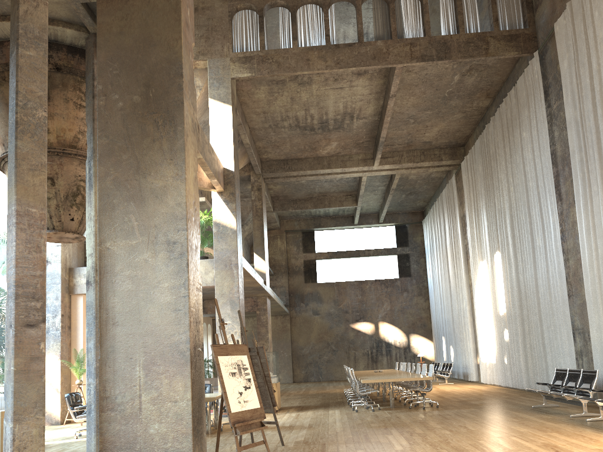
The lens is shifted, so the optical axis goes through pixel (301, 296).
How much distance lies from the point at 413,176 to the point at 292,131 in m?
7.60

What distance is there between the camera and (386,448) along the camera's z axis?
733 centimetres

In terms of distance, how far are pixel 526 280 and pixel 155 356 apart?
38.6 ft

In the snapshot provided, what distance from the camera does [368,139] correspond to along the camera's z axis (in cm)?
1940

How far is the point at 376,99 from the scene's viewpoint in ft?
53.9

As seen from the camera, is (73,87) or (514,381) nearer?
(73,87)

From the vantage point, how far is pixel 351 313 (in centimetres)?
2954

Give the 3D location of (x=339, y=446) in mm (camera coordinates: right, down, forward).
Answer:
(564, 2234, 7678)

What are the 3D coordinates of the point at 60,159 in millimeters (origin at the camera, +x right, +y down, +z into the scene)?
(-3958, -2236, 8493)

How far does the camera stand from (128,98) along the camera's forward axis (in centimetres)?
638

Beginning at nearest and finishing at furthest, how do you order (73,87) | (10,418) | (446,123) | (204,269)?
(10,418) → (73,87) → (204,269) → (446,123)

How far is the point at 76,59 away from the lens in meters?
8.15

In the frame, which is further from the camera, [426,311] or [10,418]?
[426,311]

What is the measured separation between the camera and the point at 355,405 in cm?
1256

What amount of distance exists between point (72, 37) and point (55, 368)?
8184mm

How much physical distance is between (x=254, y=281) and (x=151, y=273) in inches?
412

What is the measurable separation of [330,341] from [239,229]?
16748mm

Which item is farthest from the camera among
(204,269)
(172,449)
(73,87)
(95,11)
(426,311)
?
(426,311)

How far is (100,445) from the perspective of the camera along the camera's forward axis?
590 cm

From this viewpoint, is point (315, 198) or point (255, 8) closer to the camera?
point (255, 8)

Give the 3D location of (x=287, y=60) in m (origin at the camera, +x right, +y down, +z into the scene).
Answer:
(-0.36, -6.22, 13.65)

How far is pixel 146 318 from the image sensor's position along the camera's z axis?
6043 mm

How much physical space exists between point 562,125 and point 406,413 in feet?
25.3
